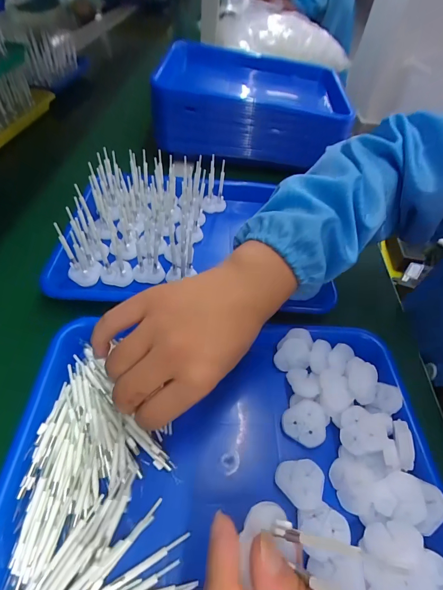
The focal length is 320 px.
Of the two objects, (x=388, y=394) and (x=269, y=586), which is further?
(x=388, y=394)

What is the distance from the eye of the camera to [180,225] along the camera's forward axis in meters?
0.435

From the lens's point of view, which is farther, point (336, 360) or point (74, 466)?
point (336, 360)

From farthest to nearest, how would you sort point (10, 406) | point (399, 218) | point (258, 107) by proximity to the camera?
point (10, 406)
point (258, 107)
point (399, 218)

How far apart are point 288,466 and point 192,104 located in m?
0.495

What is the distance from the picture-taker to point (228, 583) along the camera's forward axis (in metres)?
0.137

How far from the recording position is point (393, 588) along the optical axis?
0.209 metres

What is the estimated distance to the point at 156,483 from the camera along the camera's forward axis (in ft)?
0.815

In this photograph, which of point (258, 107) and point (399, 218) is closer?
point (399, 218)

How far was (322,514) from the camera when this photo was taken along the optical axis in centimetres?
23.8

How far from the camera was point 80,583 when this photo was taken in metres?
0.202

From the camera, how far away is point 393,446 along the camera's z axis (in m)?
0.258

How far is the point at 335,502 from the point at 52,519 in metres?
0.211

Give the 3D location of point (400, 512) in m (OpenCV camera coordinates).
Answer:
(0.132, 0.160, 0.233)

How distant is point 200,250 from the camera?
0.427 meters

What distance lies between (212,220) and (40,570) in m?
0.407

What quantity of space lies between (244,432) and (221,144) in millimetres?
455

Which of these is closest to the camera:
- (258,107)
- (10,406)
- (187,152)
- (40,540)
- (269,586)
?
(269,586)

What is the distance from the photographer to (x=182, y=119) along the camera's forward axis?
0.505 m

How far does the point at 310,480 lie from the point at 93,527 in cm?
16.2

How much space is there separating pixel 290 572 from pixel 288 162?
0.569 m

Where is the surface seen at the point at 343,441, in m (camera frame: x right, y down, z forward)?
(0.104, 0.125, 0.268)

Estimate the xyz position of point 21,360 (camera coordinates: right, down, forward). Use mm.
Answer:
(-439, 144, 693)
